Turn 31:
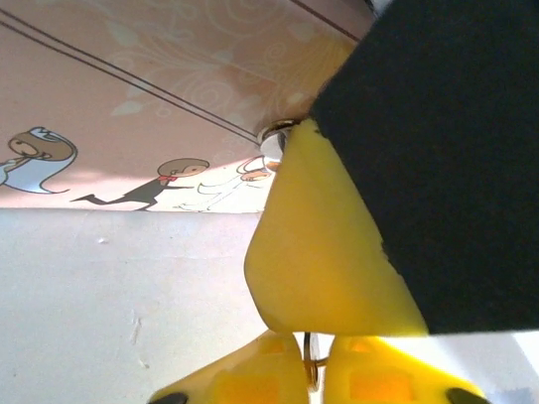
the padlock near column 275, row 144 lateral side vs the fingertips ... left
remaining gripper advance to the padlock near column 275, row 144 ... 2.9 centimetres
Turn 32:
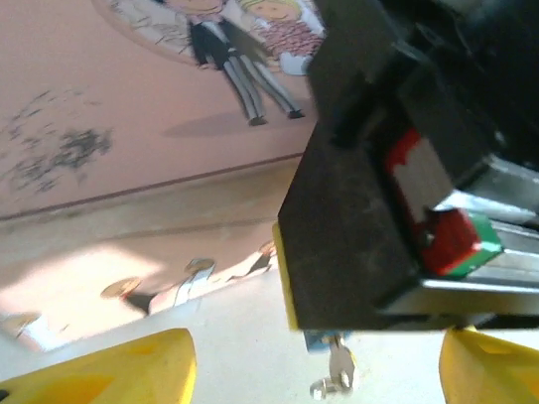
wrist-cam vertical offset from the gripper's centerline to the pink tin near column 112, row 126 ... 4.2 centimetres up
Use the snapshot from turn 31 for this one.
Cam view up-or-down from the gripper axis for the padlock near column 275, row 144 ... up
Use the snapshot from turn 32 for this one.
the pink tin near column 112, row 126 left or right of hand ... left
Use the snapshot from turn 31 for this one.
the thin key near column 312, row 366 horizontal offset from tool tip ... 0.1 centimetres left
